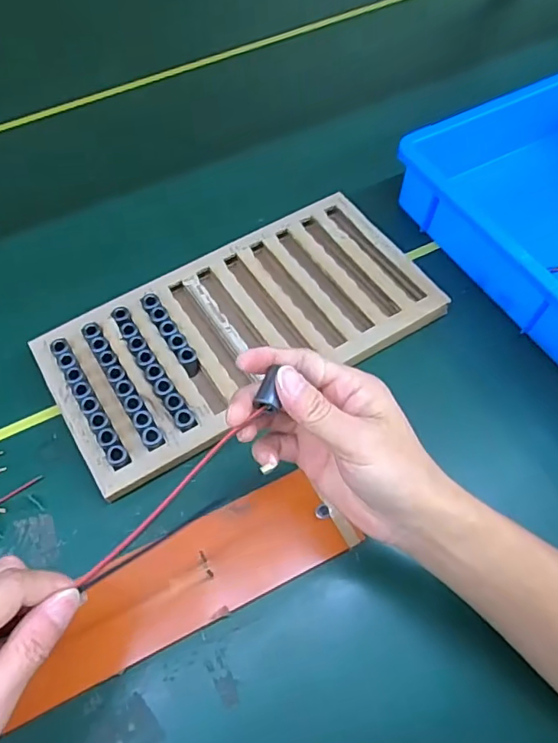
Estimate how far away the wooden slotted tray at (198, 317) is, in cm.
49.9
